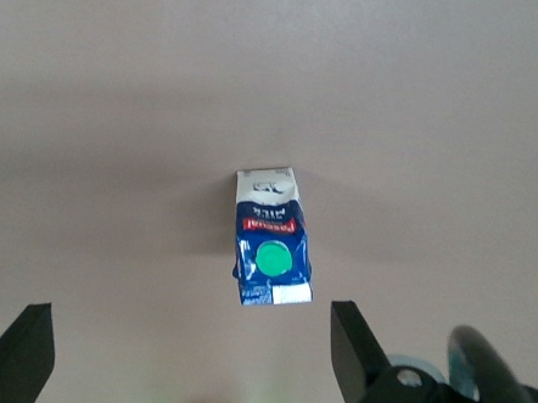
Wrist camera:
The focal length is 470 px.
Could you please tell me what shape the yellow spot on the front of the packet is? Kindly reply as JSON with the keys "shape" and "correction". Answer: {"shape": "round", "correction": "The spot is green, not yellow."}
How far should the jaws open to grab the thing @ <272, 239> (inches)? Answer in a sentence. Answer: Width-wise, the thing @ <272, 239> comes in at 2.8 inches.
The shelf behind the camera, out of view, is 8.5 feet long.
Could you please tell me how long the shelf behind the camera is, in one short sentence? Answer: The shelf is 8.5 feet long.
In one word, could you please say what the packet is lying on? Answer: Surface
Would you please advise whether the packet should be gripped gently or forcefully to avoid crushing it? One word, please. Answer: Gently
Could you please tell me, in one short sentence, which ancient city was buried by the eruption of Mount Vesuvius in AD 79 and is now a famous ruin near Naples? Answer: The city was Pompeii.
